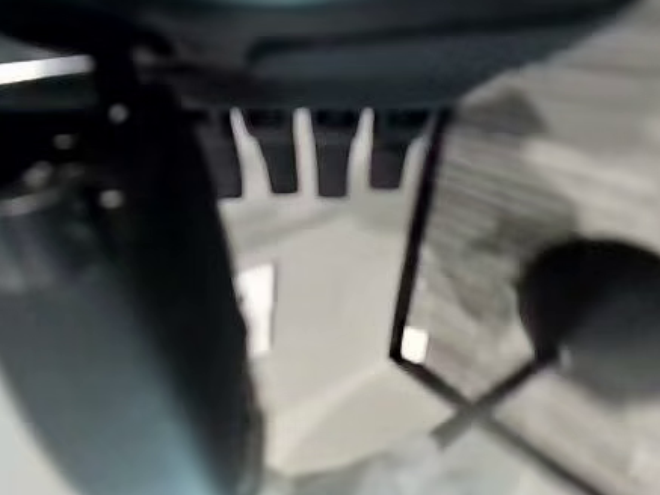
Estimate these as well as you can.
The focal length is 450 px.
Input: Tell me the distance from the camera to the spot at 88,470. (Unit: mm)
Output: 71
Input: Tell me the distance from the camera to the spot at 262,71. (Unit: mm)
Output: 65
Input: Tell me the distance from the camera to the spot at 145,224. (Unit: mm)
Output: 56
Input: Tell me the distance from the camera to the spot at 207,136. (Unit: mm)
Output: 115
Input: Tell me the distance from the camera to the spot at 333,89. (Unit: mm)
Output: 73
